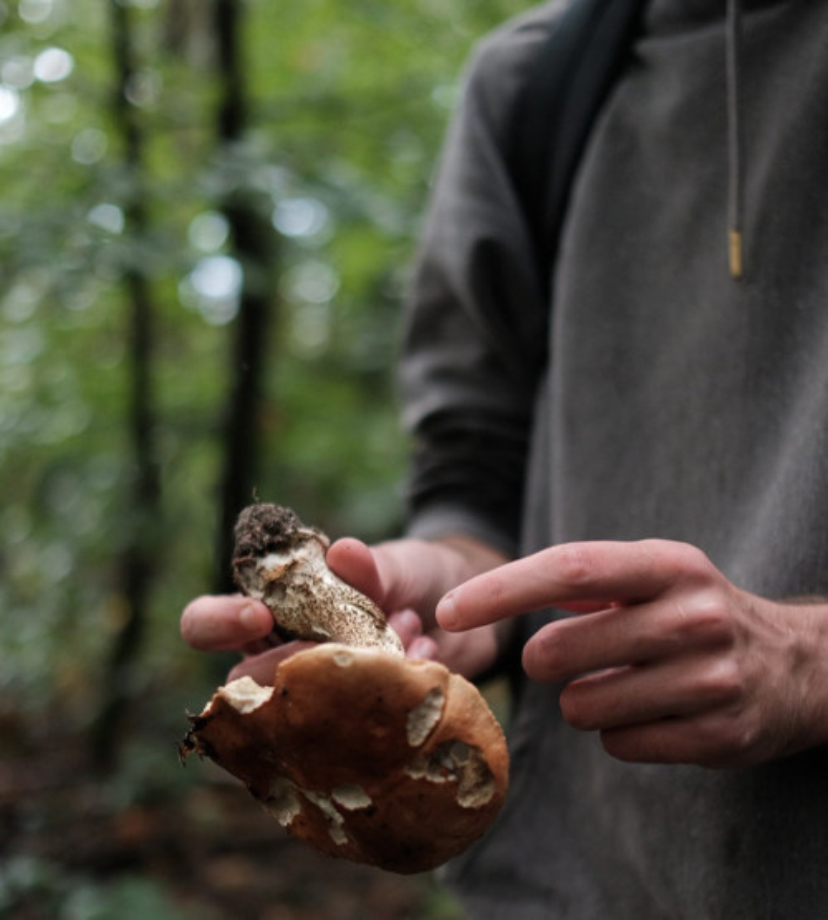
Input: Estimate how far from the lens the mushroom at (350, 720) is. Report lengths in centimetres.
Output: Roughly 39.9 centimeters
